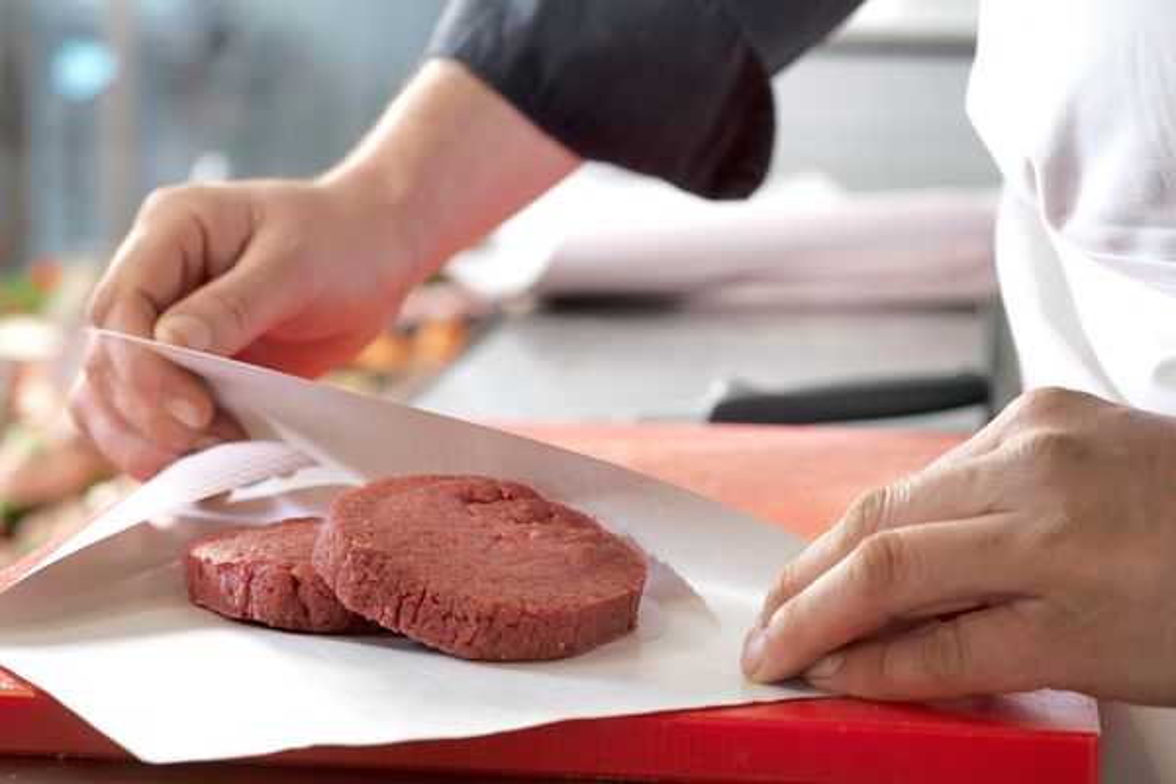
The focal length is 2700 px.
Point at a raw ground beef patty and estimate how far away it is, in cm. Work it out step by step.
Pixel: (479, 567)
Opposite edges: (322, 536), (639, 598)
Span in the image = √((639 − 322)² + (598 − 536)²) = 323 px
True span ≈ 10.2 cm
Distance = focal length × true span ÷ span in the image = 2700 × 10.2 ÷ 323 = 85.3 cm
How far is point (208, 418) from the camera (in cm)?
102.2
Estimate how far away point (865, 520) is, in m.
0.82
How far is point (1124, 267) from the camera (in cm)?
94.2
